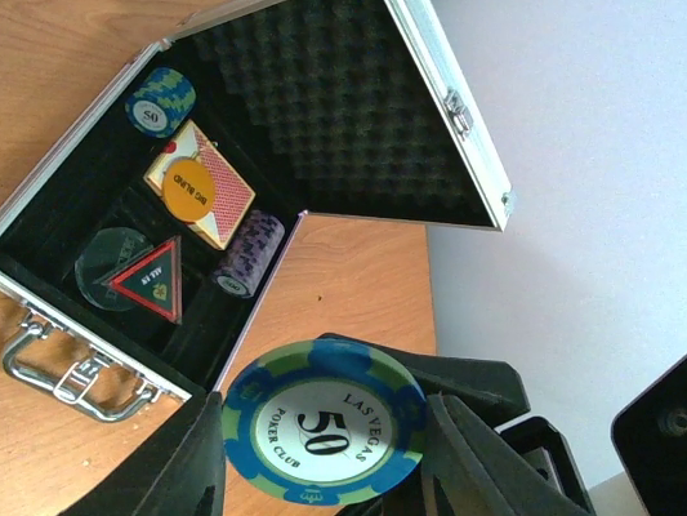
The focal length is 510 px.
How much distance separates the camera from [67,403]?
32.8 cm

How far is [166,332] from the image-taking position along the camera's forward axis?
389 millimetres

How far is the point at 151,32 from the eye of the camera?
398 mm

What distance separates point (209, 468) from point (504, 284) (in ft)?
2.589

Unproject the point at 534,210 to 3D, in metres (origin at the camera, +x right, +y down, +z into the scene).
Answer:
(0.285, -0.071, 0.763)

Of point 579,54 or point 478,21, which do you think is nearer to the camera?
point 579,54

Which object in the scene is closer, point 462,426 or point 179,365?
point 462,426

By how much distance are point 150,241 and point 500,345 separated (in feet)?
2.027

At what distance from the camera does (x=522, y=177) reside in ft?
2.512

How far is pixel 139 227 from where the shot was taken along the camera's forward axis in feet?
1.217

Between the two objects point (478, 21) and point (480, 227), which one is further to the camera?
point (478, 21)

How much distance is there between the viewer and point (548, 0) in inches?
27.88

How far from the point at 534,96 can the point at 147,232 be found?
602 millimetres

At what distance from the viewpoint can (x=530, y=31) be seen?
0.728 metres

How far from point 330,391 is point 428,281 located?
0.707m

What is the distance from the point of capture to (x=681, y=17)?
629mm

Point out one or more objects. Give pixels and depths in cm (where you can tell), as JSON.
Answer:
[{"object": "orange disc", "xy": [188, 188], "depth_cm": 39.0}, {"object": "held chip", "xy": [324, 421], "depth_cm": 9.6}, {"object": "clear disc", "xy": [105, 263]}]

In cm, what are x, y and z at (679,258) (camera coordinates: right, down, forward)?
(43.8, 0.0, 67.0)
